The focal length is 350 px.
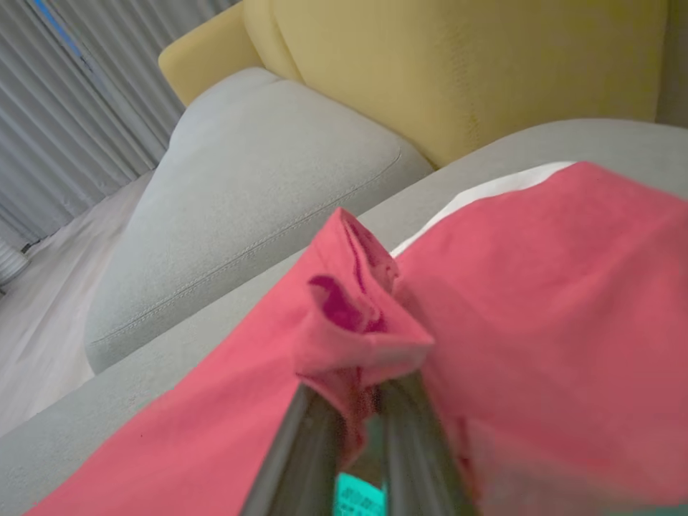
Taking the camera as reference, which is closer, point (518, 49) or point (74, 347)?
point (518, 49)

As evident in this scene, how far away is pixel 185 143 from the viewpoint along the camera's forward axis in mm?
1055

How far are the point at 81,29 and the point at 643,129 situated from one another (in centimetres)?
362.4

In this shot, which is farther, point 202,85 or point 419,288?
point 202,85

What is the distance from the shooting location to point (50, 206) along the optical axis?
10.410 ft

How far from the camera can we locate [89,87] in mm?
2878

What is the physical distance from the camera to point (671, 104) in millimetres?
456

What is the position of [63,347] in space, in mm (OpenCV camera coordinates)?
(-1057, 336, 1324)

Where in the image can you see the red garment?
(357, 323)

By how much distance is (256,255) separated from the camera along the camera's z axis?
45.6cm

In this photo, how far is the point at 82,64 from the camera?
280.4cm

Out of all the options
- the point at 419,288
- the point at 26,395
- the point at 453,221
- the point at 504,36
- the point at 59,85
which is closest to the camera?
the point at 419,288

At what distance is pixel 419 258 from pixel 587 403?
0.293 ft

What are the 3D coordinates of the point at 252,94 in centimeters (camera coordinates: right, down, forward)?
(-30.6, -54.7, 124.4)

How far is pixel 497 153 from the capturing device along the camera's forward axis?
32.0 cm

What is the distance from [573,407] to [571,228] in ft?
0.259

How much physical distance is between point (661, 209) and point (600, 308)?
0.197ft

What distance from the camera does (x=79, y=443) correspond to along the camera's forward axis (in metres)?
0.236
